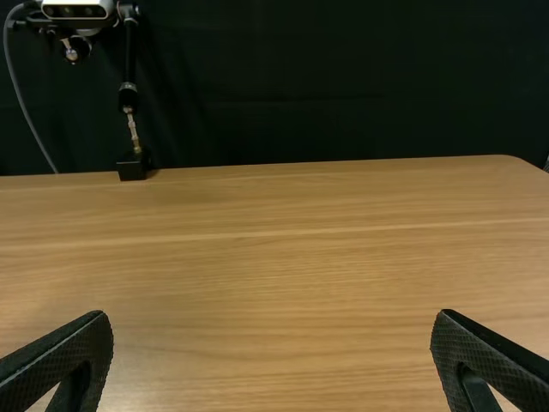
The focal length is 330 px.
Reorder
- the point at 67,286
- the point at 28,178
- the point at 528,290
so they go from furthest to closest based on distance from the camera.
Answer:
the point at 28,178, the point at 67,286, the point at 528,290

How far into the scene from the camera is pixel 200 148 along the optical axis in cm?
73.2

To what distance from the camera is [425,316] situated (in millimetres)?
301

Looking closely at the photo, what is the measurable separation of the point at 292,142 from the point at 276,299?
47.0cm

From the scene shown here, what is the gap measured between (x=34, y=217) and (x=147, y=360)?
0.339 metres

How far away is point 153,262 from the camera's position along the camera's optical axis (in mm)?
383

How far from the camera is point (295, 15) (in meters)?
0.618

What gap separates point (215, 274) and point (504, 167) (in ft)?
1.755

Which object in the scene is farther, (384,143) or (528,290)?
(384,143)

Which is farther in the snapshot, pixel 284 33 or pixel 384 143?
pixel 384 143

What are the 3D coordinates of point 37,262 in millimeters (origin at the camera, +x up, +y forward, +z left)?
(-65, 391, 275)

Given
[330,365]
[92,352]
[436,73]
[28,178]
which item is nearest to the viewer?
[92,352]

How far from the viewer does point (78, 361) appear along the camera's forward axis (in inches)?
3.15

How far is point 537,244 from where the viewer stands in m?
0.387

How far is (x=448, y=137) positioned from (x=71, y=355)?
2.678 feet

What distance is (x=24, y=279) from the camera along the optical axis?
0.364 m

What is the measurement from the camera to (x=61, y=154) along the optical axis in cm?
70.9

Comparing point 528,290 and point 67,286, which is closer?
point 528,290

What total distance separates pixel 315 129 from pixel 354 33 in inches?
7.77

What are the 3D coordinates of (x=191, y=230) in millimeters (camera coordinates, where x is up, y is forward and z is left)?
(-30, 439, 102)

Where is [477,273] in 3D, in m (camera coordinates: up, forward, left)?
(-0.070, 0.348, -0.220)

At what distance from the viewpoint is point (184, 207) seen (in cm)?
49.3

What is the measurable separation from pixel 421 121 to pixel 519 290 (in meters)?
0.483
